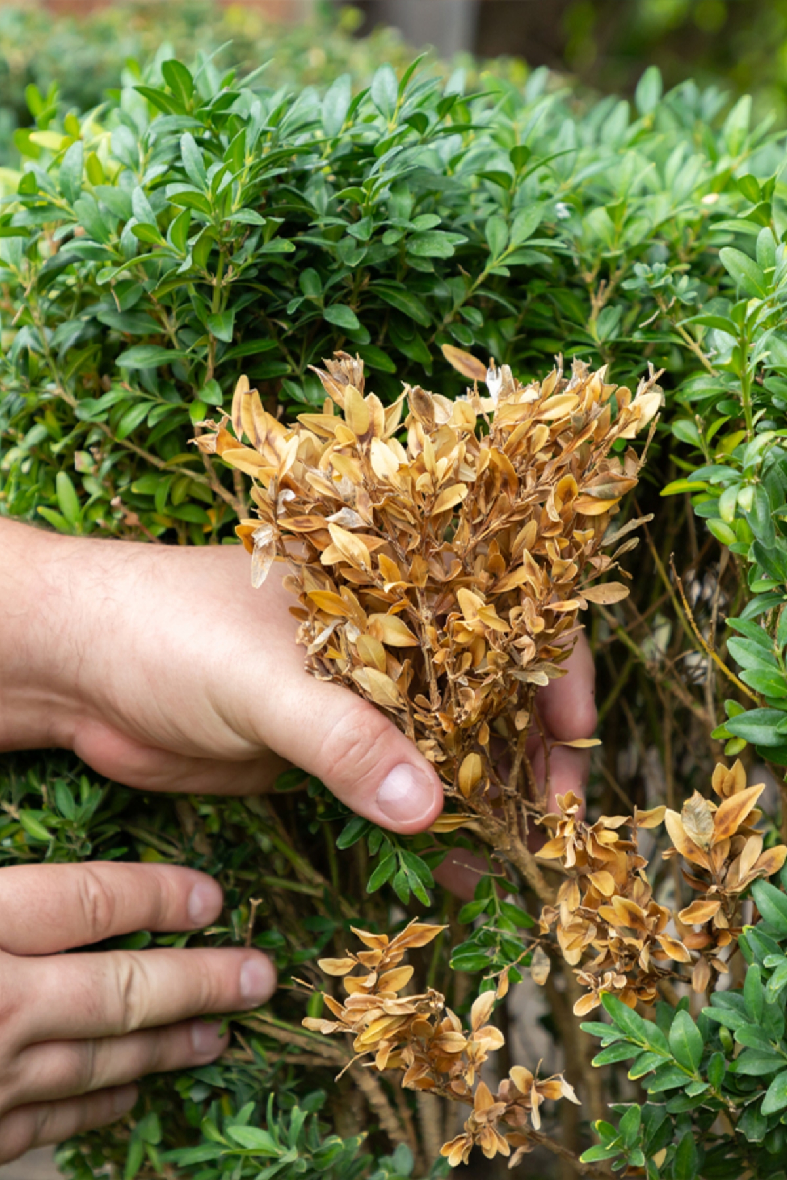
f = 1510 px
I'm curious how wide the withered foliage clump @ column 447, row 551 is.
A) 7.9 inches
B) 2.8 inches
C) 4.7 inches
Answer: C)
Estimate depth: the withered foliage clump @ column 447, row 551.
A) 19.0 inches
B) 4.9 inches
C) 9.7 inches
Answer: A)
